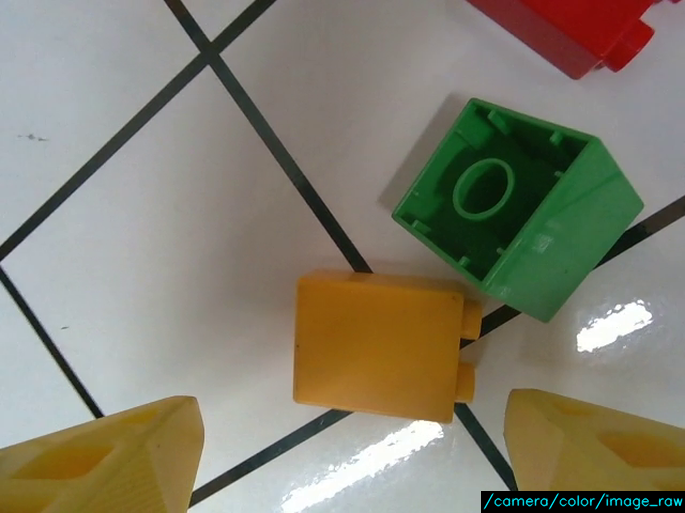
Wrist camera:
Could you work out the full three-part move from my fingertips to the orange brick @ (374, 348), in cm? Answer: 0.5 right, 1.0 up and 1.1 forward
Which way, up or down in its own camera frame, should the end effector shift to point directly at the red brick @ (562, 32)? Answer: up
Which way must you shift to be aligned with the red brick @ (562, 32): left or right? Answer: right
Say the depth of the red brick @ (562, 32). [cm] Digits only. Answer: 8.3
